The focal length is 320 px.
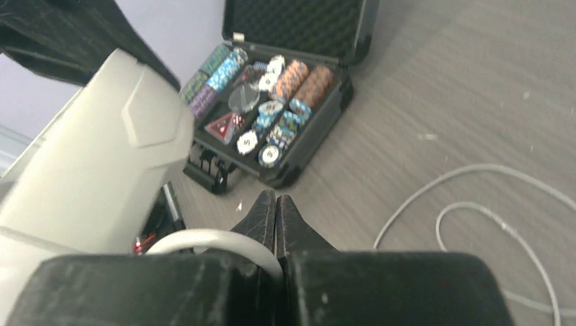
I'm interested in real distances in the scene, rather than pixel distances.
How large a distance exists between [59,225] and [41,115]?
0.730 m

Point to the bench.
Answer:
[454,68]

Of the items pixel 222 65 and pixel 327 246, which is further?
pixel 222 65

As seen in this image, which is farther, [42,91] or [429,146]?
[42,91]

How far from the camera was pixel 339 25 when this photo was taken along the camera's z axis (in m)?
0.505

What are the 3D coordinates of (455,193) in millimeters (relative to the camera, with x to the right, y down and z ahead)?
(198, 36, 381)

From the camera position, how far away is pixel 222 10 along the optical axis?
27.74 inches

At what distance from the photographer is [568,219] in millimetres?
324

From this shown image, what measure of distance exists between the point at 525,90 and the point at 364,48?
216mm

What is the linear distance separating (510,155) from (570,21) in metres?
0.214

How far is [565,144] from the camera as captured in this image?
0.357 metres

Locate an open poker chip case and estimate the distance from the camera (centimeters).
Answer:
[283,91], 50.2 centimeters

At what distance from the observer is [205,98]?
58.9cm

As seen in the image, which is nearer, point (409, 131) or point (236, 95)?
point (409, 131)

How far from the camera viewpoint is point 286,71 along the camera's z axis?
51.5 cm

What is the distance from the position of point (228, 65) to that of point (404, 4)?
0.337 m

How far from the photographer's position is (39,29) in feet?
0.441

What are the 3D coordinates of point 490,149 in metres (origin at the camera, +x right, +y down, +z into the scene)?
(0.244, -0.016, 0.389)

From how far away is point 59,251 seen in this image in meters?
0.095
